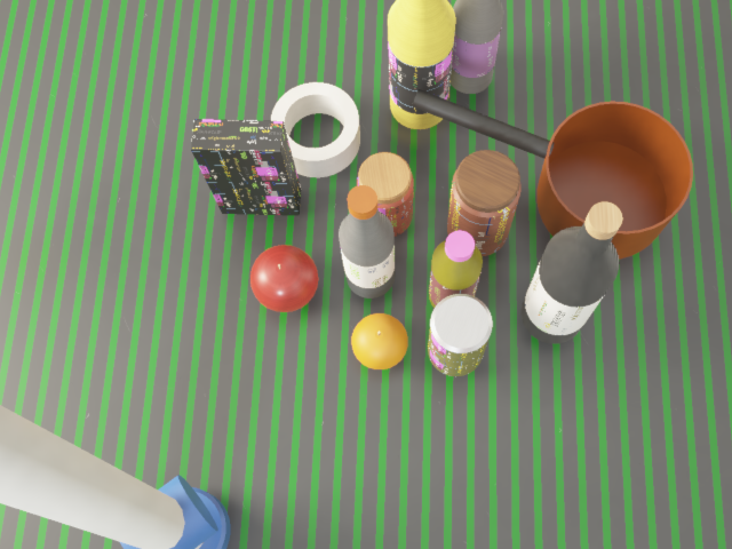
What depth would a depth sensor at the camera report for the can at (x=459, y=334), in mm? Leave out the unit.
946

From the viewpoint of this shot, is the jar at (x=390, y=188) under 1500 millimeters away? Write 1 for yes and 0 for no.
1

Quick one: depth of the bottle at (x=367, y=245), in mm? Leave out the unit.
943

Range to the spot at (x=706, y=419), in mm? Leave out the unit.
1027

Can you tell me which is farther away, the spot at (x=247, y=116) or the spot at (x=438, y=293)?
spot at (x=247, y=116)

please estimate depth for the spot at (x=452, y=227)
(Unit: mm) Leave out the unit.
1063

